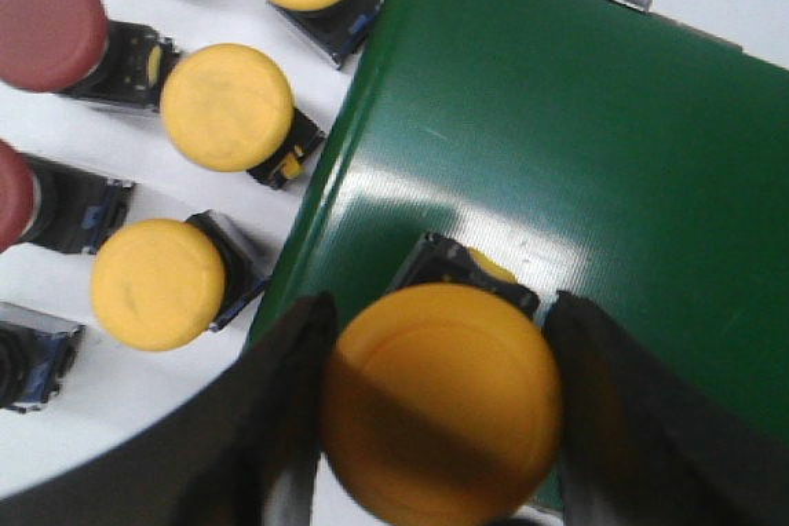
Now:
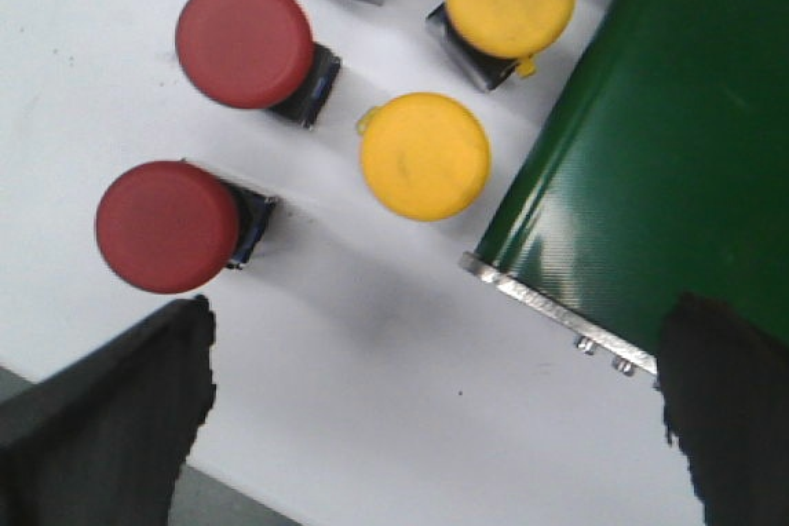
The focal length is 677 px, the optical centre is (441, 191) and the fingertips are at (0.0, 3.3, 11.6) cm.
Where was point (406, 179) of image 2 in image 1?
[134, 311]
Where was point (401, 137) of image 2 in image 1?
[124, 271]
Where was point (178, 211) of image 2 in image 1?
out of view
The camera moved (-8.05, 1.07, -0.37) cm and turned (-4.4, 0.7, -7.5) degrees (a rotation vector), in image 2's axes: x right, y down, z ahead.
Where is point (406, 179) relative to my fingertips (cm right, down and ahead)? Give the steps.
Match in image 1: (134, 311)
Lens distortion: small
With the camera's turn undone = (134, 311) rotated by (4.4, -0.7, 7.5) degrees = (117, 217)
Shift in x = 117 - 406 = -289 px
Pixels from centre = 117 - 441 = -324 px
Depth = (focal length * move right - pixels from centre * move ahead) / shift = (677 * (-8.05) - (-324) * (-0.37)) / (-289) = (-5449.85 - 119.88) / (-289) = -5569.73 / (-289) = 19.3 cm
Right of the camera = (x - centre x) * depth / focal length = (406 - 441) * 19.3 / 677 = -1.0 cm
Down from the camera = (y - centre y) * depth / focal length = (179 - 191) * 19.3 / 677 = -0.3 cm
From the fingertips = (right, down, depth) - fingertips = (-1.0, -0.3, 19.3) - (0.0, 3.3, 11.6) = (-1.0, -3.6, 7.7) cm
Would the fingertips close on that exact spot? no
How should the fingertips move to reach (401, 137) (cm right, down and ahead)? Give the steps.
Match in image 1: (124, 271)
Lens distortion: small
With the camera's turn undone = (124, 271) rotated by (4.4, -0.7, 7.5) degrees = (111, 177)
Shift in x = 111 - 401 = -290 px
Pixels from centre = 111 - 441 = -330 px
Depth = (focal length * move right - pixels from centre * move ahead) / shift = (677 * (-8.05) - (-330) * (-0.37)) / (-290) = (-5449.85 - 122.1) / (-290) = -5571.95 / (-290) = 19.2 cm
Right of the camera = (x - centre x) * depth / focal length = (401 - 441) * 19.2 / 677 = -1.1 cm
Down from the camera = (y - centre y) * depth / focal length = (137 - 191) * 19.2 / 677 = -1.5 cm
From the fingertips = (right, down, depth) - fingertips = (-1.1, -1.5, 19.2) - (0.0, 3.3, 11.6) = (-1.1, -4.8, 7.6) cm
Would the fingertips close on that exact spot? no
